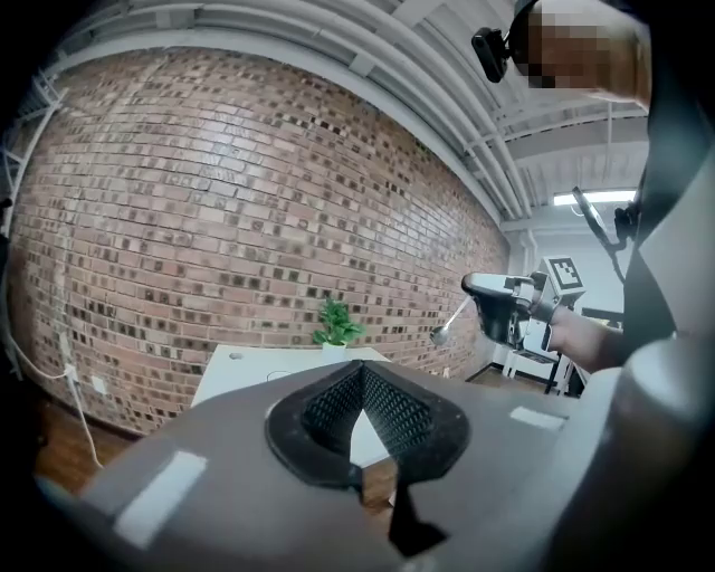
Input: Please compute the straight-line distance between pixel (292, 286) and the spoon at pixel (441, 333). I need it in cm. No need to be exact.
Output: It's about 67 cm.
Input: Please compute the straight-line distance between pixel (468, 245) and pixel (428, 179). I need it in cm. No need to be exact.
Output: It's about 83 cm.
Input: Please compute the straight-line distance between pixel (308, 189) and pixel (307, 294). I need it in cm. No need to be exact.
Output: It's about 51 cm.
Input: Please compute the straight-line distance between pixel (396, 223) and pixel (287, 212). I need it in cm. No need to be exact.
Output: It's about 65 cm.
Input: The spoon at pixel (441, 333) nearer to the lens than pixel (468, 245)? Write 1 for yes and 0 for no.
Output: 1
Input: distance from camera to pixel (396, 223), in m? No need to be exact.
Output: Estimated at 1.03 m.
